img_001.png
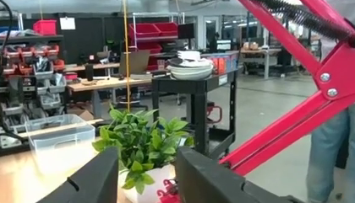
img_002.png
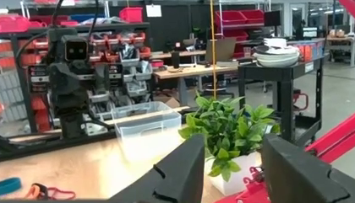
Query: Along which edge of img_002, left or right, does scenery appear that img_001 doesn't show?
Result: Left.
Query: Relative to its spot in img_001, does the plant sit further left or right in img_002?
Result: Right.
